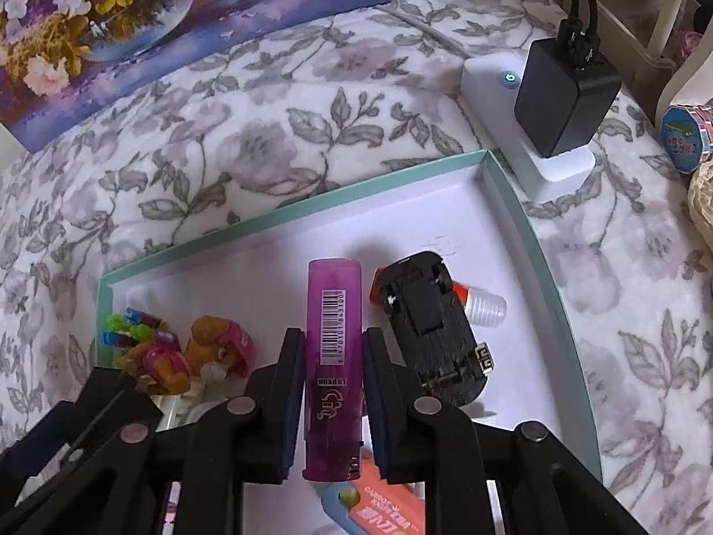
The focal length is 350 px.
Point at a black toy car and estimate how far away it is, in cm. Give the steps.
Position in the image: (429, 329)
Opposite edges: (399, 350), (466, 314)
Span in the image = sqrt((466 - 399)^2 + (350 - 314)^2) = 76 px
True span: about 3.4 cm
Depth = focal length * true span / span in the image = 350 * 3.4 / 76 = 15.7 cm
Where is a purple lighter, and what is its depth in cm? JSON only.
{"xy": [329, 358], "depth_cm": 10.9}
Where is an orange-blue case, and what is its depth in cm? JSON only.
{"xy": [380, 519], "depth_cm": 13.8}
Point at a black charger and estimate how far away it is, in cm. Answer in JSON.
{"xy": [564, 99], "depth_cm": 13.6}
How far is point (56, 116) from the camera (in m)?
0.376
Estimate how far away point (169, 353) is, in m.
0.174
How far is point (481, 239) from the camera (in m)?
0.201
